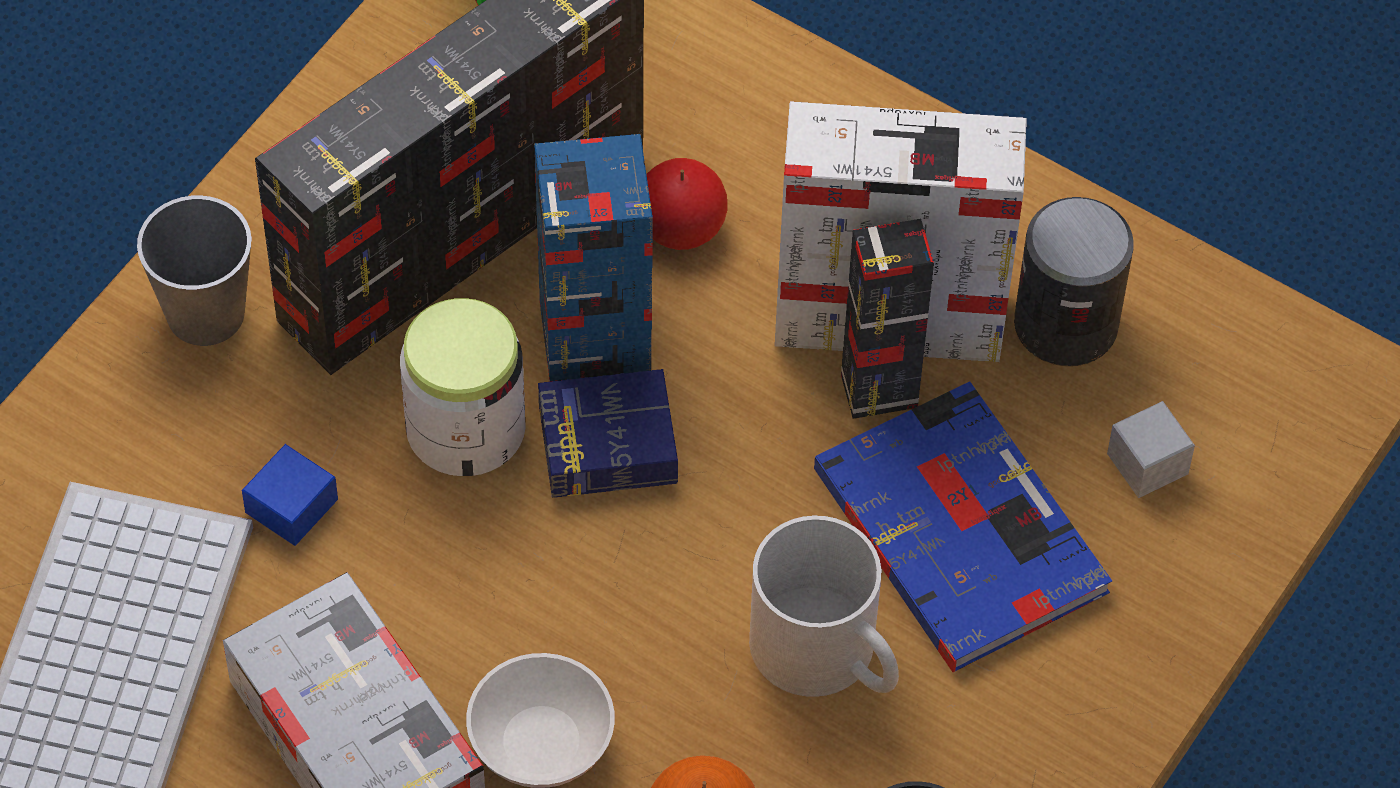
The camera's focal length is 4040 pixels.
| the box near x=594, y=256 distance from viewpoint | 2.71 meters |
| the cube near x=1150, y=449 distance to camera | 2.77 meters |
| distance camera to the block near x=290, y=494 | 2.75 meters |
